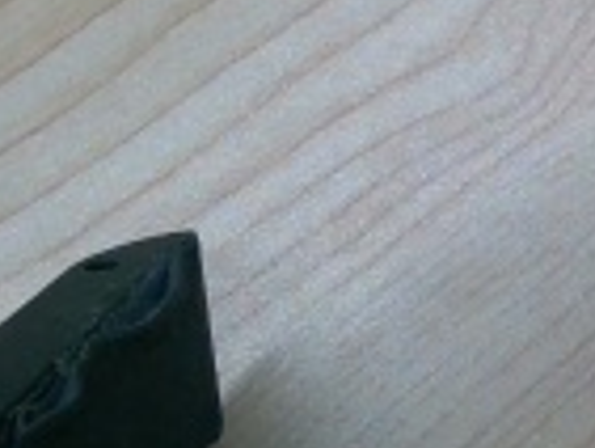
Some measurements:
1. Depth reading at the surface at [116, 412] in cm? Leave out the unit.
7.6
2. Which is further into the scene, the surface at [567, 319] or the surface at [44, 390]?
surface at [567, 319]
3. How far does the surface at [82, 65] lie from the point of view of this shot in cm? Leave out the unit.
13.3
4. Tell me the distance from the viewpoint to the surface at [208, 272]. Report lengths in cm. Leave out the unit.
11.5
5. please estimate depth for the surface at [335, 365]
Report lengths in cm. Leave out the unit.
10.6
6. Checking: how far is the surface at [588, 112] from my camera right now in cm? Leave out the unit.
11.6
